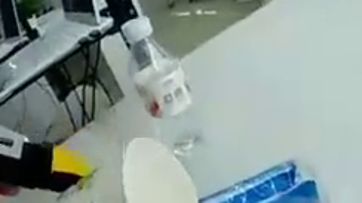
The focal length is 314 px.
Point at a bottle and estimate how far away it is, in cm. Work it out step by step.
Pixel: (157, 78)
Edges: (139, 95), (184, 75)
Span in the image = √((184 - 139)² + (95 - 75)²) = 49 px
Physical span ≈ 5.5 cm
Distance = focal length × physical span / span in the image = 314 × 5.5 / 49 = 35.2 cm
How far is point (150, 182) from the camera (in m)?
0.16
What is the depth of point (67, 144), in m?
0.55
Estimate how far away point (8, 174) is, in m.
0.19
